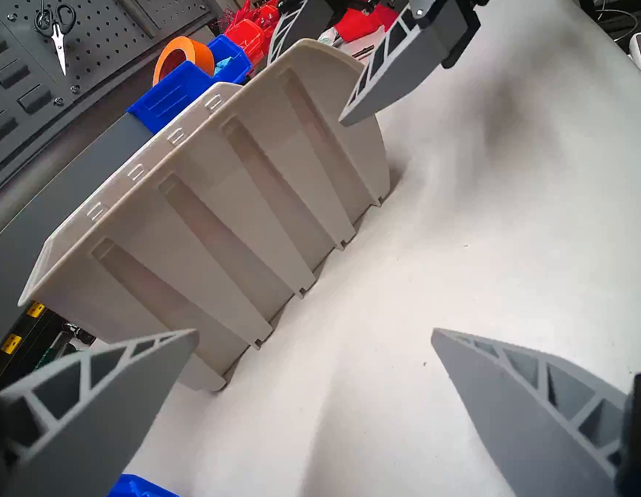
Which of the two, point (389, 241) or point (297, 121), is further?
point (389, 241)

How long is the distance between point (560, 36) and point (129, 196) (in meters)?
0.376

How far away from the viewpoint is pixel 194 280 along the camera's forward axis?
0.193 meters

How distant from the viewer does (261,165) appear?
196mm

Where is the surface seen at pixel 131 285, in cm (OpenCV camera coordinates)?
(-9.4, 1.9, 17.1)

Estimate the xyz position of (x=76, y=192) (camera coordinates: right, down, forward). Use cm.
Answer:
(-34.0, -7.7, 45.8)

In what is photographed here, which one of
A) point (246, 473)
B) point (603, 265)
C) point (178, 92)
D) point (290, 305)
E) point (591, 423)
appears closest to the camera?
point (591, 423)

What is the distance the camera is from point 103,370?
73mm

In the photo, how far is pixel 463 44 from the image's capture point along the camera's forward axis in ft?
0.595

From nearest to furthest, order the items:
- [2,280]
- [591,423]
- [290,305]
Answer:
[591,423], [290,305], [2,280]

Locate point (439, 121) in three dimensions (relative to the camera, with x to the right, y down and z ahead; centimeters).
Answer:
(10.4, -11.0, 30.0)

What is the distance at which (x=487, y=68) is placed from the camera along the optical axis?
0.315 metres

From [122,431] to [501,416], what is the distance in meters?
0.087

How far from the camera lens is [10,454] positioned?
4.6cm

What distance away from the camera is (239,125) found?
0.180 m

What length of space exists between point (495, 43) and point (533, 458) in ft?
1.330

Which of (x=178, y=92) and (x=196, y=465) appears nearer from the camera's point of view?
(x=196, y=465)

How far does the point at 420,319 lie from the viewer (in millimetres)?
180

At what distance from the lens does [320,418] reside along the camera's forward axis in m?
0.172

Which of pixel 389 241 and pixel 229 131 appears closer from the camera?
pixel 229 131

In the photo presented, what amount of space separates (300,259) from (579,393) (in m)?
0.181

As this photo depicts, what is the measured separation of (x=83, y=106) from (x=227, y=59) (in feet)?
0.804

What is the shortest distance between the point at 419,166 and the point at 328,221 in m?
0.090
